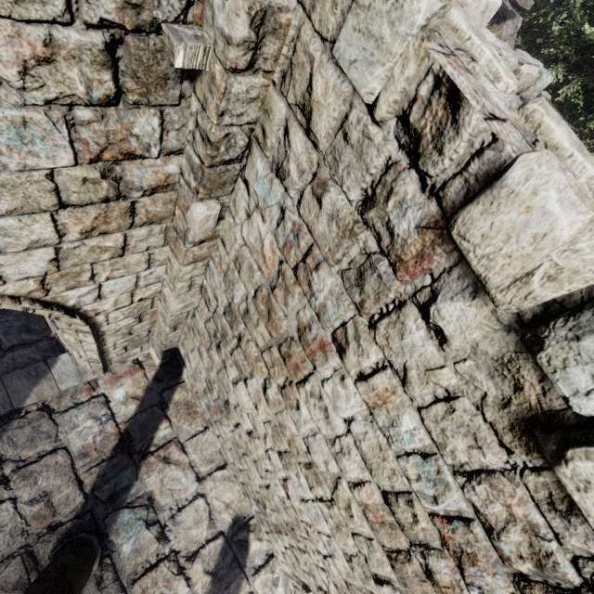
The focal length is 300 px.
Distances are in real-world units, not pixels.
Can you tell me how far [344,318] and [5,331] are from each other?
23.2ft

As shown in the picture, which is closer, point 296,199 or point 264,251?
point 296,199

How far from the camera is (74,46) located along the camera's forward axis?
1572mm

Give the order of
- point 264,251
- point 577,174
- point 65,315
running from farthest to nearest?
point 65,315 → point 264,251 → point 577,174

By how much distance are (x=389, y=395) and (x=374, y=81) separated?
182 cm

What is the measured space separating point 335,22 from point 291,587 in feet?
26.9

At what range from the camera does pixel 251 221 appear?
8.84 ft

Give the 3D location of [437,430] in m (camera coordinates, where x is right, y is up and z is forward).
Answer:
(0.84, -0.80, 1.78)

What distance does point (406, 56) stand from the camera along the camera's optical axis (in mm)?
1296

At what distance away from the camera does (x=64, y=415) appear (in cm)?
560

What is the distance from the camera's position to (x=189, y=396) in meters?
6.55

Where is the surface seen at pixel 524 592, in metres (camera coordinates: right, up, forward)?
(1.25, -1.62, 1.63)

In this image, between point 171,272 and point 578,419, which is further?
point 171,272

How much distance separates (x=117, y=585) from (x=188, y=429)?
2500 mm

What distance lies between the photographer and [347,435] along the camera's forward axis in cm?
253

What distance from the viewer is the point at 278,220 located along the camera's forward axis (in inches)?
93.5

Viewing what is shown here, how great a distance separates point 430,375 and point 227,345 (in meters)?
2.87

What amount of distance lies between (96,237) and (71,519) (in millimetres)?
5243

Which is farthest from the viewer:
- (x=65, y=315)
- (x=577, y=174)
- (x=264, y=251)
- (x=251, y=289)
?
(x=65, y=315)

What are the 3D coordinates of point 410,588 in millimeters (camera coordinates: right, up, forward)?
(953, -2447, 2490)

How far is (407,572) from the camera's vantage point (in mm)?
2451

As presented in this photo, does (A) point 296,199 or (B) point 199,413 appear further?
(B) point 199,413

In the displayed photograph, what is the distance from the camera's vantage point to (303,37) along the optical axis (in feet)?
5.57
